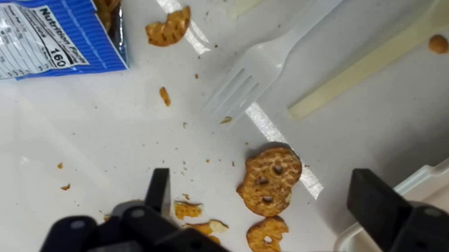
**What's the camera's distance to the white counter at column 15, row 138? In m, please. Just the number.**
0.263

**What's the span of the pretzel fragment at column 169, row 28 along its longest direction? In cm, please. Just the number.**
2.9

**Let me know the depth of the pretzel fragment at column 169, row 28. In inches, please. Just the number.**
8.3

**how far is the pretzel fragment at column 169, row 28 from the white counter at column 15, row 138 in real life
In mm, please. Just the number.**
152

